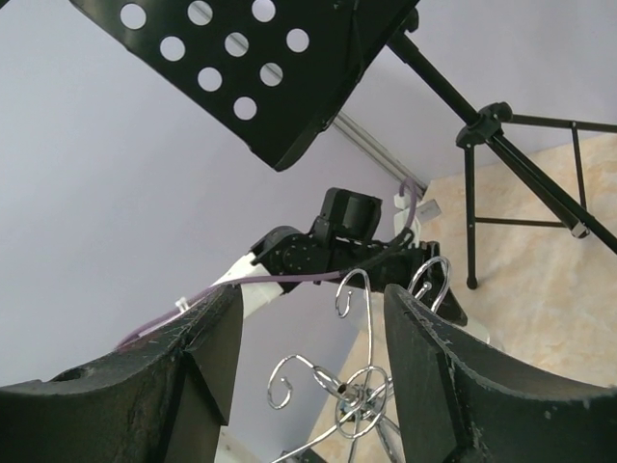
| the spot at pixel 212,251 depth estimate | 88.1 centimeters |
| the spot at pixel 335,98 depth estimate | 42.3 centimeters |
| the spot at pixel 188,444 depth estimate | 8.8 centimeters |
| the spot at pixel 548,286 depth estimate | 61.8 centimeters |
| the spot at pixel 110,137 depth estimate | 81.2 centimeters |
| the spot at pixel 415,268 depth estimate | 52.8 centimeters |
